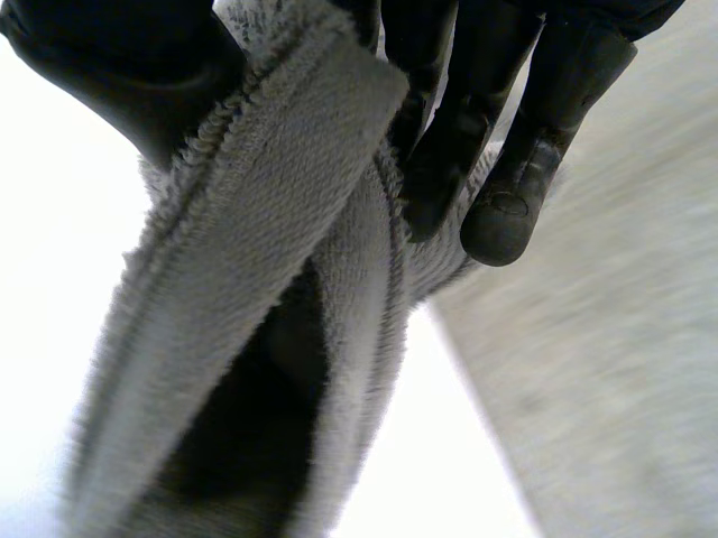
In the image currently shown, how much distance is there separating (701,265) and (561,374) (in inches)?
7.82

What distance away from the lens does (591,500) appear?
50.9 cm

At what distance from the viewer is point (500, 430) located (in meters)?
0.579

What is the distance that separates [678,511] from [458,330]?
0.309 meters

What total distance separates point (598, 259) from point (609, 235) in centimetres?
3.2

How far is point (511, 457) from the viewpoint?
56.7 centimetres

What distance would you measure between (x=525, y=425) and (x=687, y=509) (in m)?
0.174

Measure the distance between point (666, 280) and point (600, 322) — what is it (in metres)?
0.085

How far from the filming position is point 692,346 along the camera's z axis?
48.1 cm

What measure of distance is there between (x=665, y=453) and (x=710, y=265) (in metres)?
0.213

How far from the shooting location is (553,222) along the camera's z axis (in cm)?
58.9

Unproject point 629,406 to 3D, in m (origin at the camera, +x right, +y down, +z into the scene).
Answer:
(0.316, 0.162, 0.504)

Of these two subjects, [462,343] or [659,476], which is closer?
[659,476]

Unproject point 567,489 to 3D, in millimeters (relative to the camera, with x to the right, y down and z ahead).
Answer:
(254, 269, 524)

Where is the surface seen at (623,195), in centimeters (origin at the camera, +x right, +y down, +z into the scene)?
(33.3, -8.7, 54.5)

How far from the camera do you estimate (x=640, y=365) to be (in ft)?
1.660

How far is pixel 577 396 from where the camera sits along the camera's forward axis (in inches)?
21.11

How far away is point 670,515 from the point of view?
18.37 inches

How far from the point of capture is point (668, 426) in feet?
1.579

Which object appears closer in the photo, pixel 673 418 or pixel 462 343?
pixel 673 418
